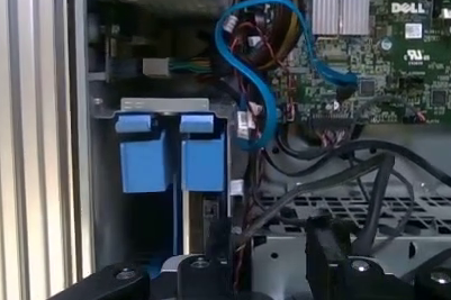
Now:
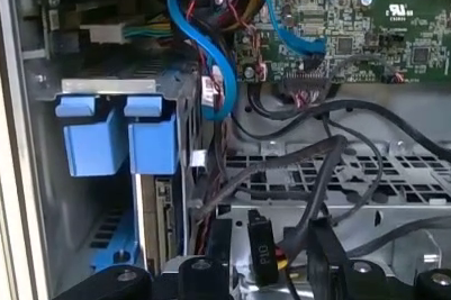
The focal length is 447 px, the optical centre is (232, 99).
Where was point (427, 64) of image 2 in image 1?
[446, 106]
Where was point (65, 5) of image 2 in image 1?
[122, 36]
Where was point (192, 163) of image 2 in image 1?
[231, 191]
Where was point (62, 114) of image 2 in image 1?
[121, 129]
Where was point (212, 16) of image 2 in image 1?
[249, 54]
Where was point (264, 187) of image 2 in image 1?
[296, 220]
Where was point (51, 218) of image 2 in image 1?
[97, 239]
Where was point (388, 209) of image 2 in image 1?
[421, 240]
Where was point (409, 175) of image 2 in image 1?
[437, 212]
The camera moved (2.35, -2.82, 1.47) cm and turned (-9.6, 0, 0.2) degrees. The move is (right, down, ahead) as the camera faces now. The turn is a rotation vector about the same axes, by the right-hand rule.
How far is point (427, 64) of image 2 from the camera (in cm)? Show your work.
Same point in image 1: (446, 106)
Lens distortion: small
With the camera's turn undone = (446, 106) rotated by (9.6, 0, -0.2) degrees = (448, 30)
Shift in y = 30 - 64 = -34 px
Pixels from centre = 30 - 99 = -69 px
Depth = (focal length * move down - pixels from centre * move ahead) / shift = (447 * (-2.82) - (-69) * 1.47) / (-34) = (-1260.54 - (-101.43)) / (-34) = -1159.11 / (-34) = 34.1 cm
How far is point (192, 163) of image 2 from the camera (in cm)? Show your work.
Same point in image 1: (231, 191)
Lens distortion: small
With the camera's turn undone = (231, 191) rotated by (9.6, 0, -0.2) degrees = (231, 115)
Shift in y = 115 - 163 = -48 px
Pixels from centre = 115 - 99 = 16 px
Depth = (focal length * move down - pixels from centre * move ahead) / shift = (447 * (-2.82) - 16 * 1.47) / (-48) = (-1260.54 - 23.52) / (-48) = -1284.06 / (-48) = 26.8 cm
